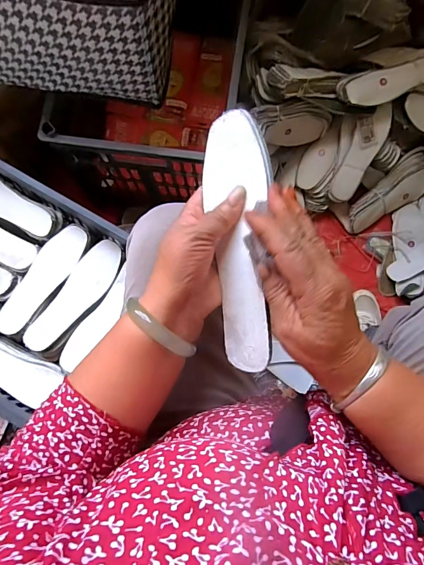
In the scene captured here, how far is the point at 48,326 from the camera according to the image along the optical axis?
2.056 ft

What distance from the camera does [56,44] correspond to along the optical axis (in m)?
0.591

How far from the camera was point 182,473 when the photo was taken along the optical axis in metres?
0.220

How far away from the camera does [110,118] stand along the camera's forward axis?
0.899m

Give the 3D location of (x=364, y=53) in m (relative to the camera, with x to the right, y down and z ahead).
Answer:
(0.377, -0.553, 0.914)

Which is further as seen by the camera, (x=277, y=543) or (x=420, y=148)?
(x=420, y=148)

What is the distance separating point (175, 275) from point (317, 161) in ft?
2.328

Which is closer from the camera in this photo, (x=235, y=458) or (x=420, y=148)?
(x=235, y=458)

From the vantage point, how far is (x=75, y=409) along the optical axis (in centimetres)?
28.8

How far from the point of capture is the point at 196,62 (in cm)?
94.9

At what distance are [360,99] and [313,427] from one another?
75.5 cm

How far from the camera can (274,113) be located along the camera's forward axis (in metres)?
0.772

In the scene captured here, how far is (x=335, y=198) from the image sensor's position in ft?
2.815

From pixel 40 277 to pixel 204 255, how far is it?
0.473 meters

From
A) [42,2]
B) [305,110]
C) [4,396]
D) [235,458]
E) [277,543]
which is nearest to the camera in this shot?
[277,543]

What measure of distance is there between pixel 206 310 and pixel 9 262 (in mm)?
515

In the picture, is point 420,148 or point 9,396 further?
point 420,148

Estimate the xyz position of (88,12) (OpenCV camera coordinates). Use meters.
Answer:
(-0.165, -0.362, 0.540)

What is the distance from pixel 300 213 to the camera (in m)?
0.278

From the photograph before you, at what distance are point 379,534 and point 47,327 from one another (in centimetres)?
58.5

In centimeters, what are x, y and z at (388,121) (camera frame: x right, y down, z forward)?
(40.1, -35.7, 81.8)

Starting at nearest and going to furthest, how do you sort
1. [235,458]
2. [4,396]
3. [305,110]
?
[235,458]
[4,396]
[305,110]

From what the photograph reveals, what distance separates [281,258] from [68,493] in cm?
23.4
